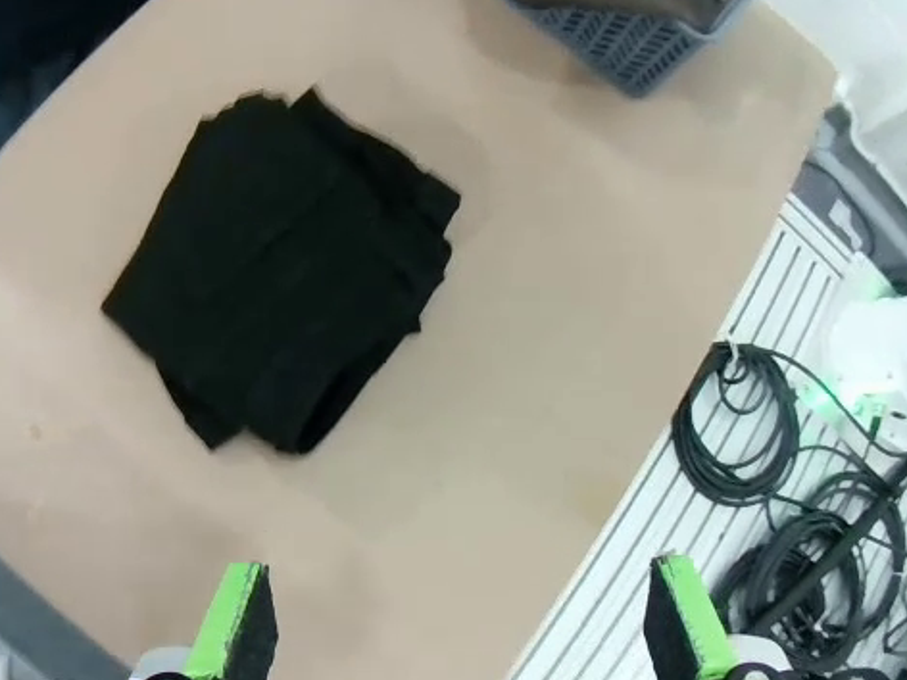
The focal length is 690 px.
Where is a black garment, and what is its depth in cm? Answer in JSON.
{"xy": [291, 256], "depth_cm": 44.0}
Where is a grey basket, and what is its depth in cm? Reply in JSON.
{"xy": [633, 50], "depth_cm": 56.2}
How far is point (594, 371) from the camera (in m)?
0.562
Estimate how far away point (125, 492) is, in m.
0.475
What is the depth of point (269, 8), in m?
0.559
